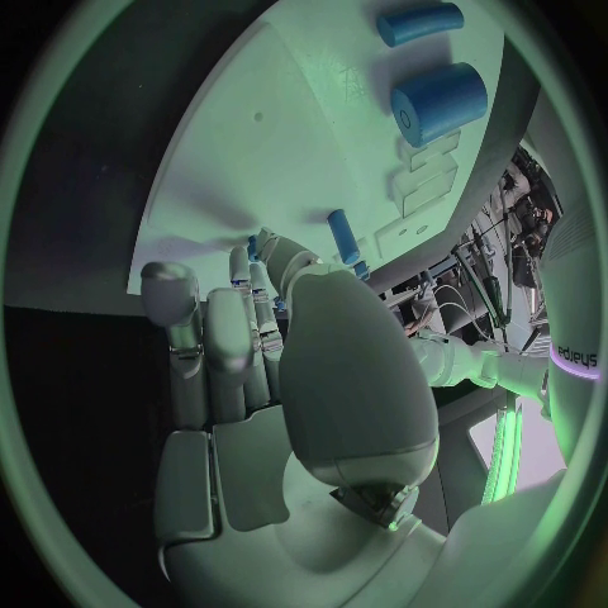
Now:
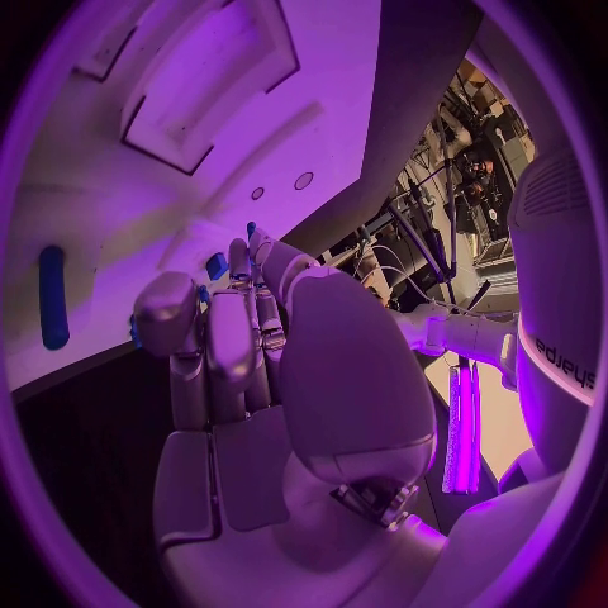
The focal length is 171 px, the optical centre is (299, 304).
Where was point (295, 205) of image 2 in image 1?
[408, 242]
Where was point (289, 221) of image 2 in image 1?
[400, 251]
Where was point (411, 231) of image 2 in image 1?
[473, 276]
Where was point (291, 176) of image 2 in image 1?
[417, 225]
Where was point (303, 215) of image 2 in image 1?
[407, 250]
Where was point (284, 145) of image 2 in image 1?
[423, 209]
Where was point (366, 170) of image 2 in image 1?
[449, 224]
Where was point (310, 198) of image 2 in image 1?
[417, 239]
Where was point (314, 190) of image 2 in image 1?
[420, 235]
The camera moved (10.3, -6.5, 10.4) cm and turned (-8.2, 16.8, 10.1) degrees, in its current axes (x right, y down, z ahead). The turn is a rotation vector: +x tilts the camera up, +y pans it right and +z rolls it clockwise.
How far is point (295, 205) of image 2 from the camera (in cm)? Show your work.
Match in image 1: (408, 242)
Lens distortion: too large to triangulate
Depth: about 20.0 cm
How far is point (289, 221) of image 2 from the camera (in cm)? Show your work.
Match in image 1: (400, 251)
Lens distortion: too large to triangulate
Depth: about 23.0 cm
